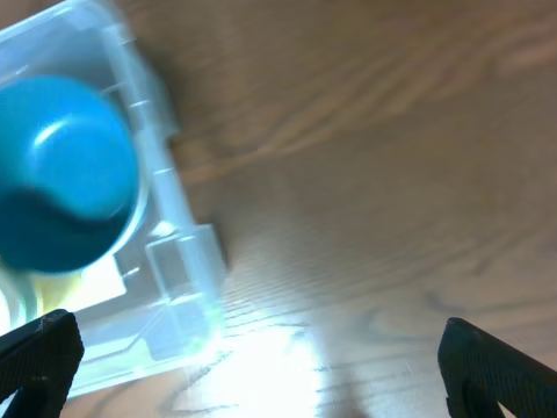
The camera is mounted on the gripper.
Question: Can you estimate how far point x=268, y=62 is from point x=30, y=216?
A. 19 centimetres B. 65 centimetres C. 28 centimetres D. 43 centimetres
Answer: C

Question: What's the camera depth reading for point x=268, y=62?
A. 55 centimetres B. 26 centimetres C. 18 centimetres D. 38 centimetres
Answer: D

Question: What is the depth value of point x=479, y=337?
A. 16 centimetres B. 30 centimetres C. 8 centimetres
Answer: C

Question: Can you tell how far point x=479, y=289 is from the camera?
A. 78 centimetres B. 38 centimetres
Answer: B

Question: From this vantage point, how far off is point x=217, y=152?
A. 70 centimetres B. 39 centimetres
Answer: B

Question: What's the length of the vector from point x=479, y=289 to point x=479, y=337?
A. 35 centimetres B. 19 centimetres C. 62 centimetres
Answer: A

Question: please estimate depth for point x=30, y=216
A. 36 centimetres B. 66 centimetres
Answer: A

